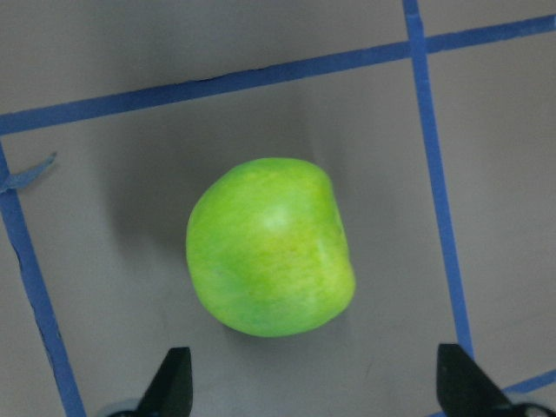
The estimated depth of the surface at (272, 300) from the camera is 185 millimeters.
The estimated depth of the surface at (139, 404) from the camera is 113 millimeters.
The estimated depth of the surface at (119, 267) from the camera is 220 millimeters.
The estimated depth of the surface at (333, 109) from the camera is 234 millimeters.
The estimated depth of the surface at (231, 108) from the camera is 222 millimeters.
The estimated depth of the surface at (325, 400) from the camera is 254 millimeters.
